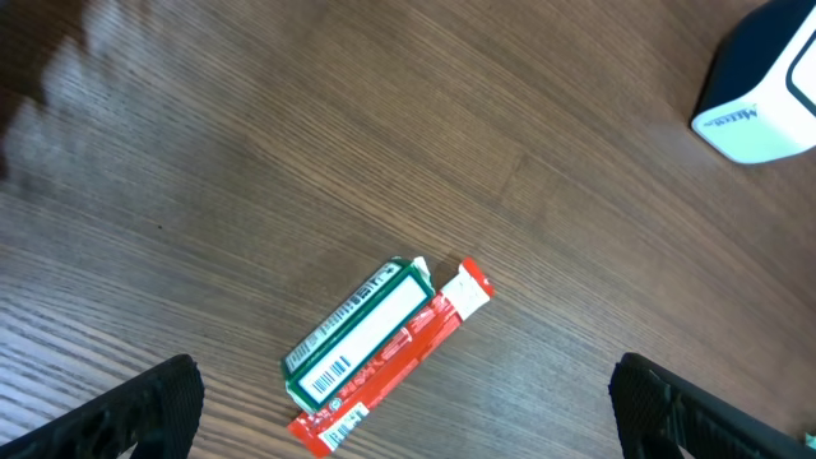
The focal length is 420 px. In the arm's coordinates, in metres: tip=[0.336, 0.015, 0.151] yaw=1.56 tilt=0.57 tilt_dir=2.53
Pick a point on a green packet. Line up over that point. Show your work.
Green packet: at (324, 361)
Spot straight below the gripper: (312, 287)
Gap right in the picture: about 0.002 m
Gap up in the picture: about -0.035 m
Picture right, in the arm's axes = (cos(yaw), sin(yaw)) = (cos(1.56), sin(1.56)) = (0.011, 1.000)
Picture up, in the arm's axes = (-sin(yaw), cos(yaw)) = (-1.000, 0.011)
Move = gap right * picture right + gap up * picture up = 0.002 * (0.011, 1.000) + (-0.035) * (-1.000, 0.011) = (0.035, 0.002) m
Target = tip + move = (0.336, 0.015) + (0.035, 0.002) = (0.371, 0.017) m
Distance to move = sqrt(0.035^2 + 0.002^2) = 0.035 m
Lined up already (within 0.02 m)? 0.035 >= 0.02, so no
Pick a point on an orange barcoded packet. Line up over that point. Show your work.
Orange barcoded packet: at (321, 429)
Spot straight below the gripper: (312, 287)
Gap right in the picture: about 0.006 m
Gap up in the picture: about -0.084 m
Picture right, in the arm's axes = (cos(yaw), sin(yaw)) = (cos(1.56), sin(1.56)) = (0.011, 1.000)
Picture up, in the arm's axes = (-sin(yaw), cos(yaw)) = (-1.000, 0.011)
Move = gap right * picture right + gap up * picture up = 0.006 * (0.011, 1.000) + (-0.084) * (-1.000, 0.011) = (0.084, 0.005) m
Target = tip + move = (0.336, 0.015) + (0.084, 0.005) = (0.420, 0.020) m
Distance to move = sqrt(0.084^2 + 0.005^2) = 0.084 m
Lined up already (within 0.02 m)? 0.084 >= 0.02, so no
